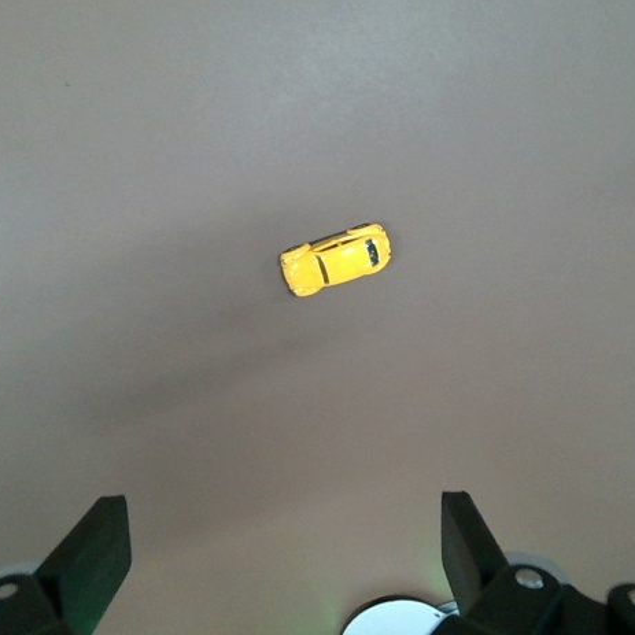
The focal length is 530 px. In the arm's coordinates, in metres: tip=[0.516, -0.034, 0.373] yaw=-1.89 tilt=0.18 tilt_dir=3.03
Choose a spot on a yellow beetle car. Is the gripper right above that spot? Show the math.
Yellow beetle car: at (357, 251)
Where the gripper would land: (292, 262)
Error right in the picture ≈ 0.060 m
Error up in the picture ≈ 0.012 m
Picture right, in the arm's axes = (cos(yaw), sin(yaw)) = (cos(-1.89), sin(-1.89)) = (-0.314, -0.949)
Picture up, in the arm's axes = (-sin(yaw), cos(yaw)) = (0.949, -0.314)
Move = error right * picture right + error up * picture up = 0.060 * (-0.314, -0.949) + 0.012 * (0.949, -0.314) = (-0.007, -0.061) m
New position = tip + move = (0.516, -0.034) + (-0.007, -0.061) = (0.509, -0.095) m
Distance to move = sqrt((-0.007)^2 + (-0.061)^2) = 0.061 m
Lined up (within 0.02 m)? 0.061 >= 0.02, so no
